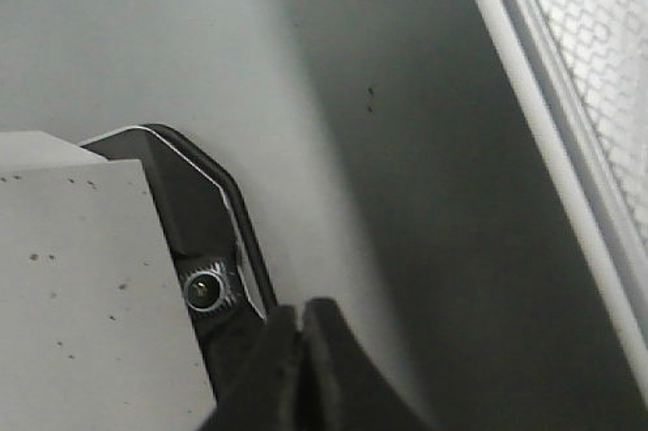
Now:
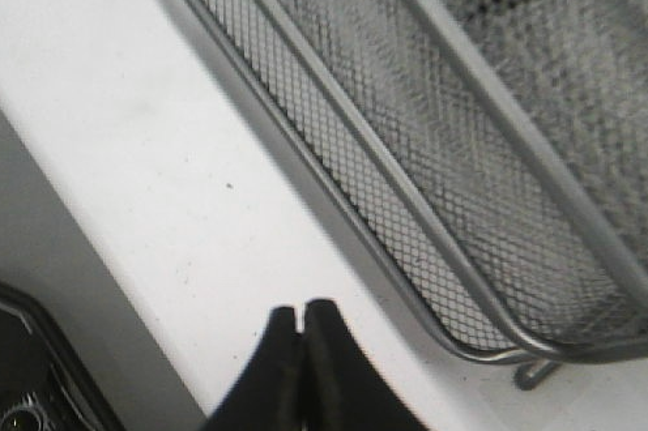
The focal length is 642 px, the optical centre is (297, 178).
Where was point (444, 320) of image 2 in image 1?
out of view
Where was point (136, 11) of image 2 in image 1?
out of view
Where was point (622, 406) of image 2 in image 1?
out of view
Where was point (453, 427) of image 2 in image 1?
out of view
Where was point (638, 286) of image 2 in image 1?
out of view
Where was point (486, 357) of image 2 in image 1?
out of view
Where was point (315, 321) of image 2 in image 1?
on the gripper
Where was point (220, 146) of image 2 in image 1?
out of view
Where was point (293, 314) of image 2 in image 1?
on the gripper
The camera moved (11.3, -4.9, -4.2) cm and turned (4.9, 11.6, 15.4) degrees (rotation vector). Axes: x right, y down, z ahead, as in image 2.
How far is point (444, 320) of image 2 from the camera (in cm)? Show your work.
Same point in image 1: out of view, so can't triangulate
Depth ~ 23.4 cm
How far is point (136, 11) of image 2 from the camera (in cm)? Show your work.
Same point in image 1: out of view, so can't triangulate
Depth ~ 29.8 cm
